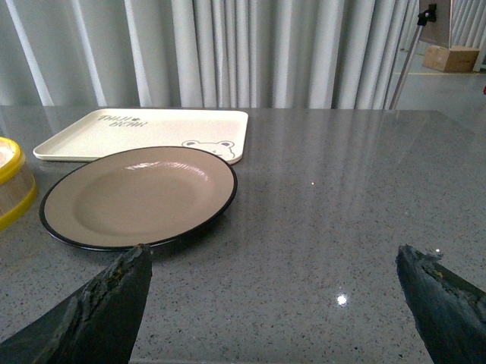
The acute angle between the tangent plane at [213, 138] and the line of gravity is 89°.
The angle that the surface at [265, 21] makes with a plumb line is 2°.
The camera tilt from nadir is 60°.
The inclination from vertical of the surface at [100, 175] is 60°.
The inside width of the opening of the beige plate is 202 millimeters.
